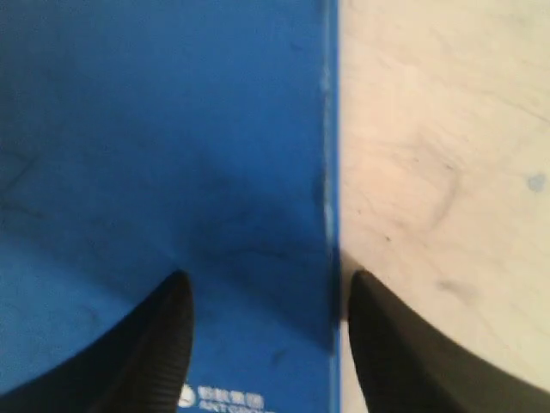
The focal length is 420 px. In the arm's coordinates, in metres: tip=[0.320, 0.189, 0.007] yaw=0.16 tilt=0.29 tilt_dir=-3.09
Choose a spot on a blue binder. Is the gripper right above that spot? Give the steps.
Blue binder: pixel (214, 241)
Where the gripper would land: (272, 299)
Error right in the image: about -0.018 m
Error up in the image: about 0.016 m
Image right, in the arm's axes = (cos(yaw), sin(yaw)) = (cos(0.16), sin(0.16)) = (0.987, 0.159)
Image up, in the arm's axes = (-sin(yaw), cos(yaw)) = (-0.159, 0.987)
Move = error right * image right + error up * image up = -0.018 * (0.987, 0.159) + 0.016 * (-0.159, 0.987) = (-0.020, 0.013) m
New position = tip + move = (0.320, 0.189) + (-0.020, 0.013) = (0.300, 0.202) m
Distance to move = sqrt((-0.020)^2 + 0.013^2) = 0.024 m
Lined up (within 0.02 m)? 0.024 >= 0.02, so no
